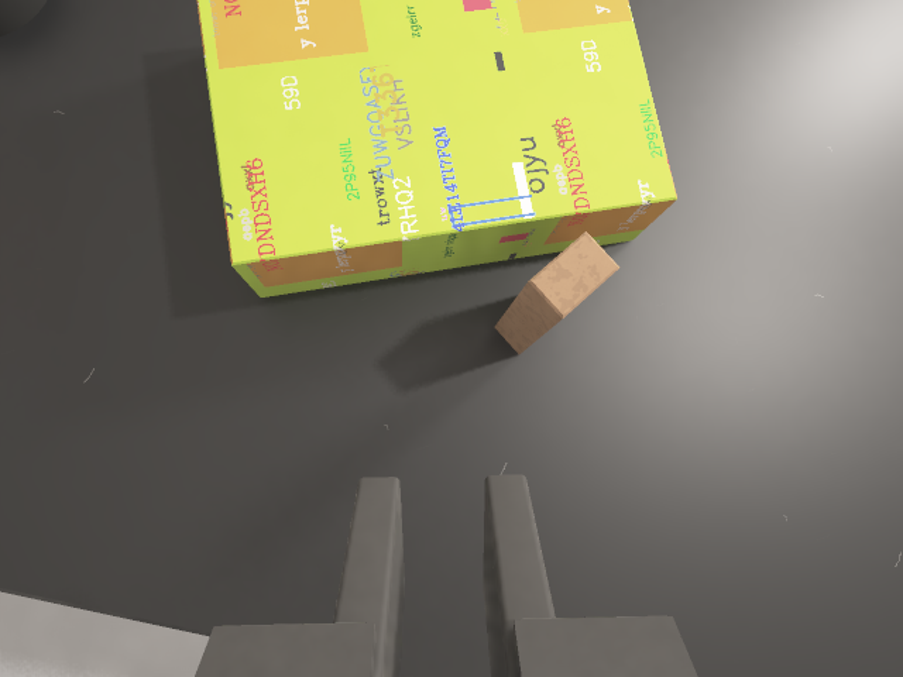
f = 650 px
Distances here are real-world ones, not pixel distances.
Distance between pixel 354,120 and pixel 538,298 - 101 millimeters
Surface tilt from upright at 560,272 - 90°
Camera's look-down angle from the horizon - 79°
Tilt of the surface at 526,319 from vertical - 0°
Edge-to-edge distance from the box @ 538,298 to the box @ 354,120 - 16 millimeters
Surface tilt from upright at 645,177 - 90°
